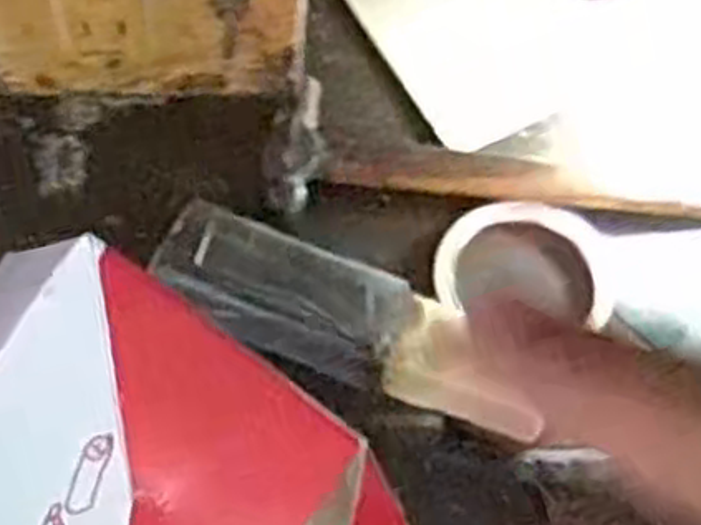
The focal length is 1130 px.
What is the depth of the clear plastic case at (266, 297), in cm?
57.1
